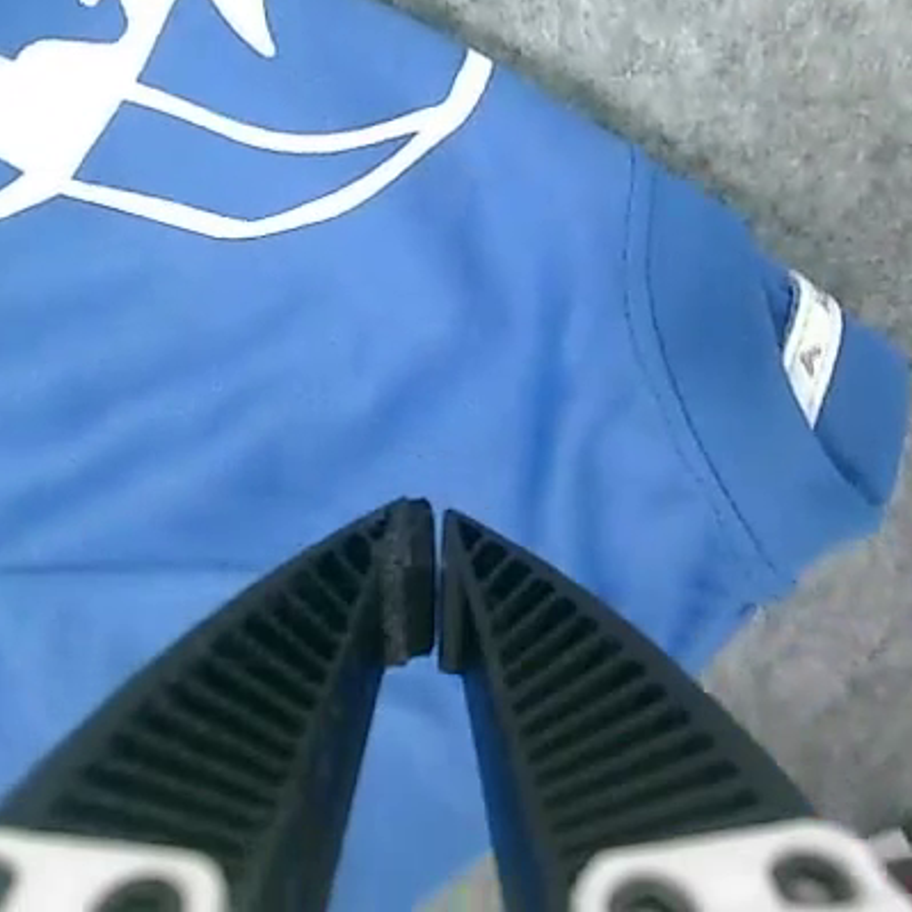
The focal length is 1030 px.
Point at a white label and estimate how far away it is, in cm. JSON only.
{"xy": [810, 344], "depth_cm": 20.7}
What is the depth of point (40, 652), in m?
0.228
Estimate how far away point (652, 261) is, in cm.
20.1
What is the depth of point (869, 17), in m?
0.198
